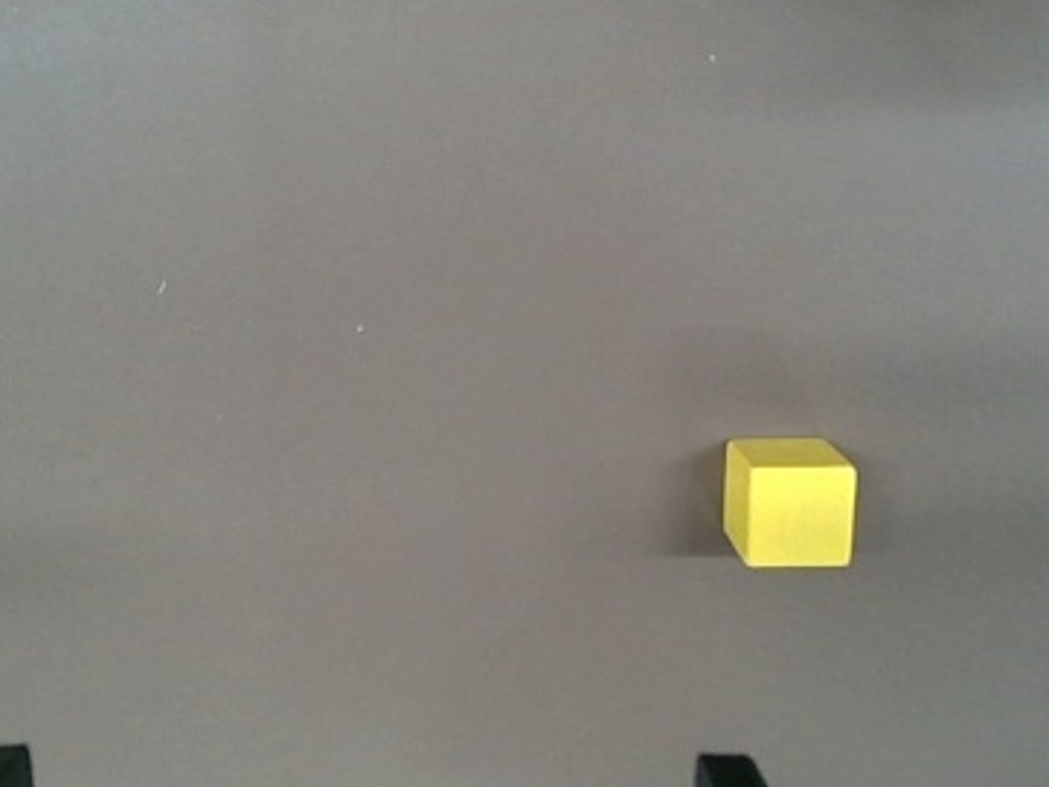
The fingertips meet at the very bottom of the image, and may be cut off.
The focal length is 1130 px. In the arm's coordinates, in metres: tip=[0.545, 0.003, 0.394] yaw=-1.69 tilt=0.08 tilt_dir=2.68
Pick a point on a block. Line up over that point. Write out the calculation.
Block: at (786, 483)
Going straight down, the gripper lands at: (441, 337)
Offset right in the picture ≈ 0.159 m
Offset up in the picture ≈ -0.061 m
Picture right, in the arm's axes = (cos(yaw), sin(yaw)) = (cos(-1.69), sin(-1.69)) = (-0.119, -0.993)
Picture up, in the arm's axes = (-sin(yaw), cos(yaw)) = (0.993, -0.119)
Move = offset right · picture right + offset up · picture up = 0.159 · (-0.119, -0.993) + (-0.061) · (0.993, -0.119) = (-0.079, -0.151) m
Goal = tip + move = (0.545, 0.003) + (-0.079, -0.151) = (0.466, -0.148) m
Distance to move = √((-0.079)² + (-0.151)²) = 0.170 m
Lined up already (within 0.02 m)? 0.170 ≥ 0.02, so no
